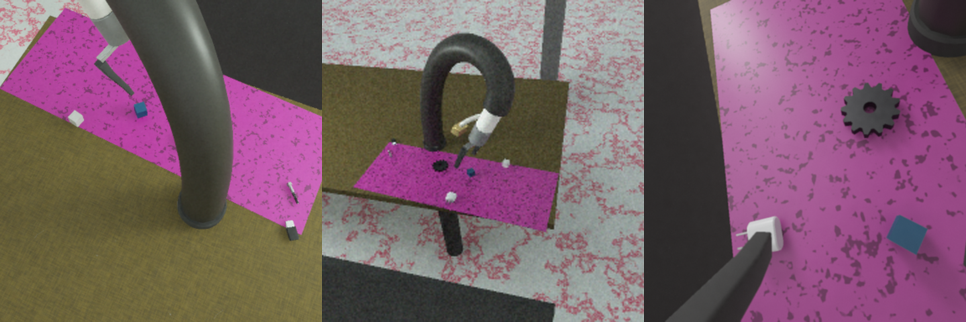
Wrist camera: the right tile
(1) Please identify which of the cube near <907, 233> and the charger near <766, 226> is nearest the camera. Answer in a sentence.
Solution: The cube is nearer.
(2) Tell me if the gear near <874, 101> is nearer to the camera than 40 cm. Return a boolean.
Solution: True
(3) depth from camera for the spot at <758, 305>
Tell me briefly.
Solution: Depth: 19.8 cm.
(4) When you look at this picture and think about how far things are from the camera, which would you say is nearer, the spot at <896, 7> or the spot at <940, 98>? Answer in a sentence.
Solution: I'd say the spot at <940, 98>.
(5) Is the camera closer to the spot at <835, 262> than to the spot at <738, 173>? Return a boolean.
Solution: True
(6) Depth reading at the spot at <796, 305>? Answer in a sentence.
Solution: That's 18.9 cm.
